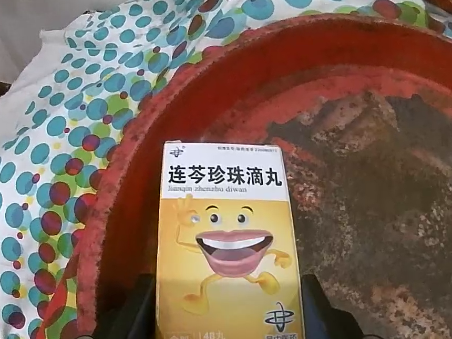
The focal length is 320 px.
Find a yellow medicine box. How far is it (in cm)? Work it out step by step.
Position in the image: (229, 253)
Endpoints: (157, 250), (296, 250)
Size in pixels = 296 - 157 = 139 px
Real size ~ 5.1 cm
Distance from the camera = focal length * real size / size in pixels = 320 * 5.1 / 139 = 11.7 cm
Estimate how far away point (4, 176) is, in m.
0.284
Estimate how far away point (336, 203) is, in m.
0.159
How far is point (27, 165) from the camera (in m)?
0.286
